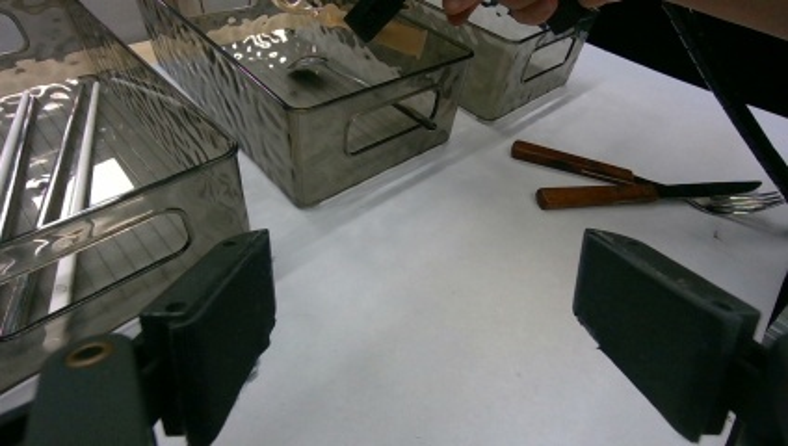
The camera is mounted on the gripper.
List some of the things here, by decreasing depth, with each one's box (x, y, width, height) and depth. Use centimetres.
- metal spoon: [286, 54, 151, 76], 40.8 cm
- clear gray plastic bin: [403, 0, 194, 121], 33.2 cm
- knife with wooden handle: [535, 182, 225, 28], 30.3 cm
- clear gray plastic bin: [139, 0, 333, 206], 22.4 cm
- silver metal utensil: [50, 82, 50, 230], 20.0 cm
- clear gray plastic bin: [0, 0, 249, 392], 16.9 cm

